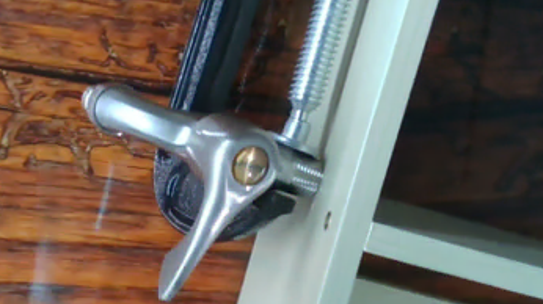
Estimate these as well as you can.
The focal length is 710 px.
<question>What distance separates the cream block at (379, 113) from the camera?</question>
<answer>265 millimeters</answer>
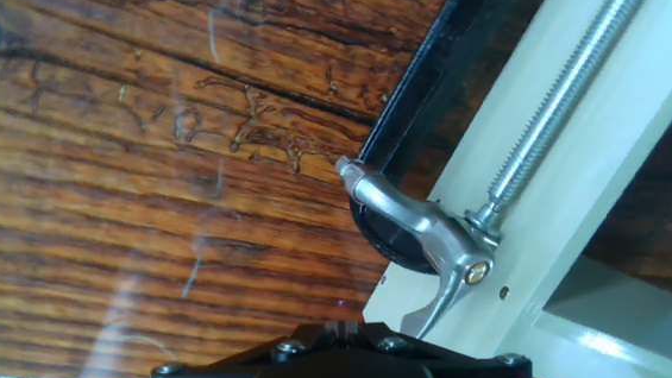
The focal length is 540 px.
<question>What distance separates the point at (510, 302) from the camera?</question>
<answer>297 millimeters</answer>
